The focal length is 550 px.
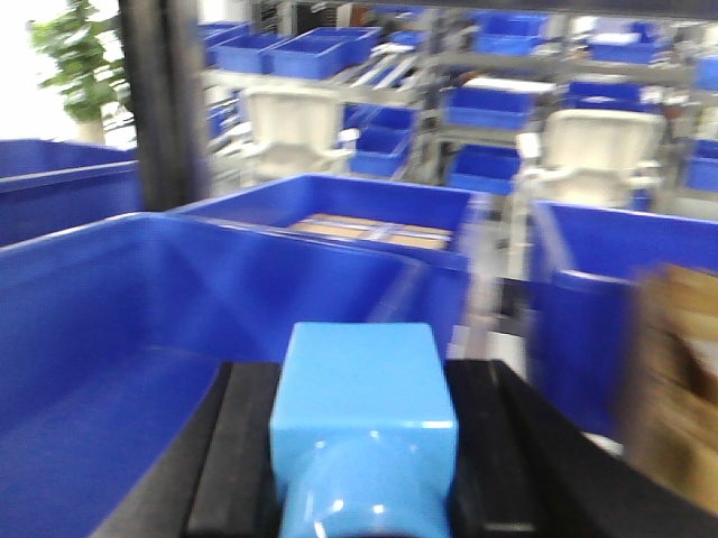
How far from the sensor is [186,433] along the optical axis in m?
0.088

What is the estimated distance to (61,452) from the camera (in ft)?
1.519

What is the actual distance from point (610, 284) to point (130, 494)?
0.533 m

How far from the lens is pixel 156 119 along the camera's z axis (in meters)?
0.835

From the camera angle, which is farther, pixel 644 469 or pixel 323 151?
pixel 323 151

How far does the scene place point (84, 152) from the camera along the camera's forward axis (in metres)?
1.095

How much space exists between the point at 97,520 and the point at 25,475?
3.18 inches

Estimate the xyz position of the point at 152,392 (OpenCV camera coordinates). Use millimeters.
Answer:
(-204, 138, 552)

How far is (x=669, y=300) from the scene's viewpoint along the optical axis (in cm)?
49.8

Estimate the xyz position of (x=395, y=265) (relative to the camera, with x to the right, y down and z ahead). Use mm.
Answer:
(36, 11, 541)

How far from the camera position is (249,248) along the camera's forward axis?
1.912ft

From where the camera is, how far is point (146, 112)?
0.830 m

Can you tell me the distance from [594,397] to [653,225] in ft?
1.398

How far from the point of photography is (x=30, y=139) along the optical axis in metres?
1.145

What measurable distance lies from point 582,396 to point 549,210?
412 mm

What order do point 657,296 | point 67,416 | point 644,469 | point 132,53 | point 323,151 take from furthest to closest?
1. point 323,151
2. point 132,53
3. point 67,416
4. point 657,296
5. point 644,469

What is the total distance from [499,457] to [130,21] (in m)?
0.848

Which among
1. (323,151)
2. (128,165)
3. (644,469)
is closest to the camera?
(644,469)

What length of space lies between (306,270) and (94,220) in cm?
45.3

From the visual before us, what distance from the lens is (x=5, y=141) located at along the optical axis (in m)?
1.091

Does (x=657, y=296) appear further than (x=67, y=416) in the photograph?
No

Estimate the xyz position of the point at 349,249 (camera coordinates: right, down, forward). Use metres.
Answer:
(-0.009, -0.004, 0.553)

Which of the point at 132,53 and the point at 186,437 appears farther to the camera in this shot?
the point at 132,53
